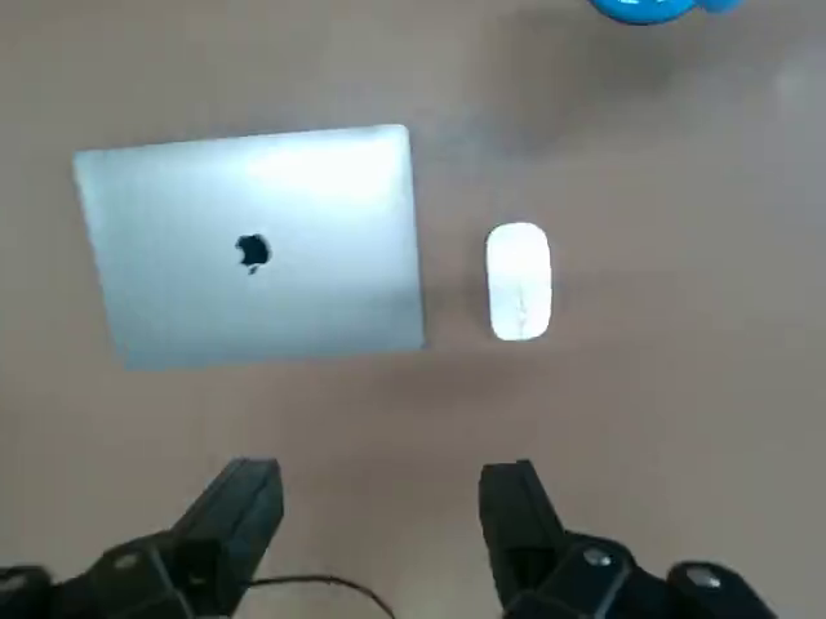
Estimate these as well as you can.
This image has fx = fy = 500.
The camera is 48.0cm above the tabletop.
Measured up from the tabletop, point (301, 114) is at 0.0cm.
